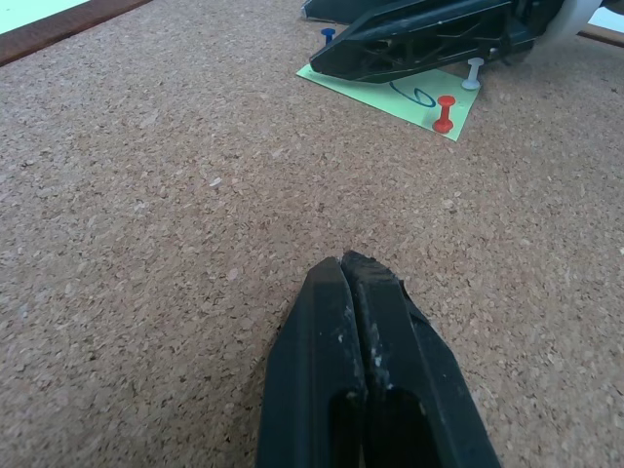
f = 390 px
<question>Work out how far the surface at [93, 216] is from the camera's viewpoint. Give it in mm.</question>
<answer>111mm.</answer>
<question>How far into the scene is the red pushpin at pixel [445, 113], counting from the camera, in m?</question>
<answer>0.151m.</answer>
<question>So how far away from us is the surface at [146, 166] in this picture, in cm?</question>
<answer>12.6cm.</answer>
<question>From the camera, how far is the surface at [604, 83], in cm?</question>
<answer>20.1cm.</answer>
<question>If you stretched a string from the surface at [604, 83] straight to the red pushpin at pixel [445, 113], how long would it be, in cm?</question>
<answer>11.8cm.</answer>
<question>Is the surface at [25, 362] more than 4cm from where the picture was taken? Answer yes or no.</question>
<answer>Yes.</answer>
